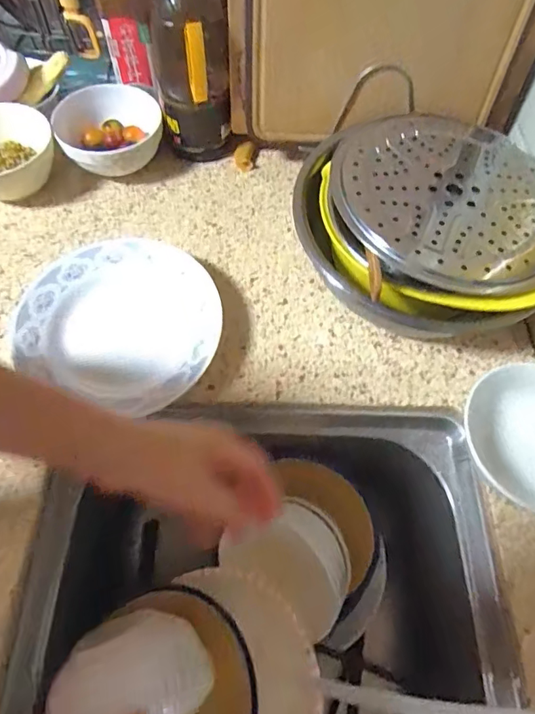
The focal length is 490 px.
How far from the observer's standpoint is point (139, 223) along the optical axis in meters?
0.595

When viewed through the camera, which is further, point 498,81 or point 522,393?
point 498,81

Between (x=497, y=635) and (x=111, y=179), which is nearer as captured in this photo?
(x=497, y=635)

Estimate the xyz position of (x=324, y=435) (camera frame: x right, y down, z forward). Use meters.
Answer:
(0.063, 0.080, 0.536)

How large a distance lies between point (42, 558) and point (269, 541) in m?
0.219

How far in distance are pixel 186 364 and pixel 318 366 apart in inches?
5.43

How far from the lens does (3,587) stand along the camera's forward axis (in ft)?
1.407

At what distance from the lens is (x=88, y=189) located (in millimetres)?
609

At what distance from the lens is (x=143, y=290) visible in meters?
0.528

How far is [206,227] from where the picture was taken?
0.594m

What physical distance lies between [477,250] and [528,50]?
27.5 cm

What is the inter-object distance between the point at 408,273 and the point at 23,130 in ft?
1.659

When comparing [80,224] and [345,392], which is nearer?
[345,392]

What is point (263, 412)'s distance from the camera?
51.4 cm

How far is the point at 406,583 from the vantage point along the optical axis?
0.717 metres

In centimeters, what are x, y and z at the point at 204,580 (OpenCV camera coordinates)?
(-6.4, 22.7, 54.1)

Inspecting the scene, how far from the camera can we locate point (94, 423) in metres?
0.349

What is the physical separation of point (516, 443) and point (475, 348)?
119mm

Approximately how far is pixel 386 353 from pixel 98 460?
0.312 m

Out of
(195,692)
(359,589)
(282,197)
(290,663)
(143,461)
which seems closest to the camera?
(143,461)

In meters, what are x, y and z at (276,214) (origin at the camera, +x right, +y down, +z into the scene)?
(0.012, -0.188, 0.609)

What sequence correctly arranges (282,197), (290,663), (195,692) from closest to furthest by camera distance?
(195,692), (290,663), (282,197)

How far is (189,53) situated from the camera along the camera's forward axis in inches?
19.86
